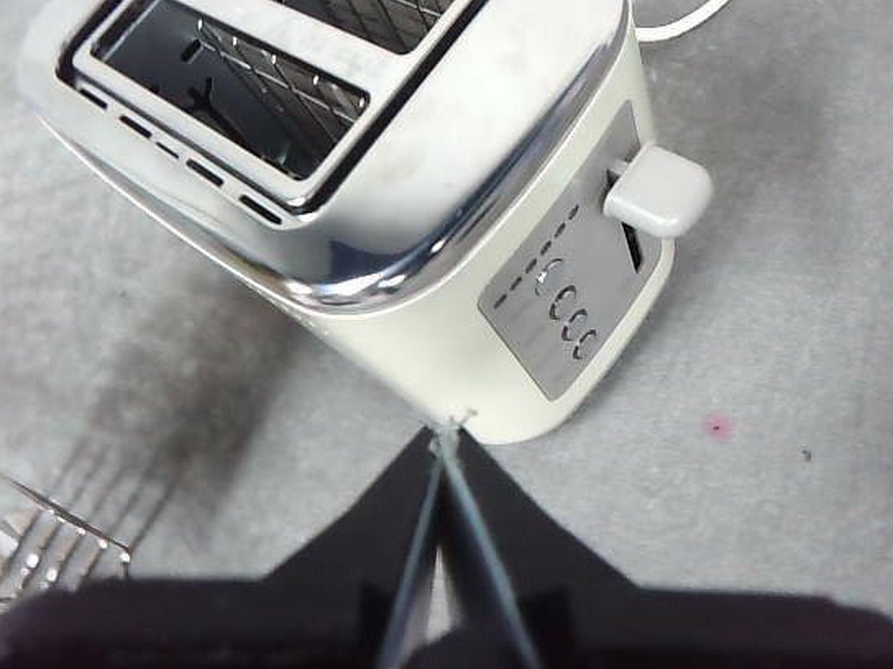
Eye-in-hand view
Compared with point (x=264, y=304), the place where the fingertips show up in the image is lower.
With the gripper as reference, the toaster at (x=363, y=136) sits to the left.
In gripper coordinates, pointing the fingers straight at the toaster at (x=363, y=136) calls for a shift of 3 cm left and 4 cm up.
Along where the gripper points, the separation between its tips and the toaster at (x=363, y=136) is 11 cm.
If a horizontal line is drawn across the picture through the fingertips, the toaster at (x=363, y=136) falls above it.
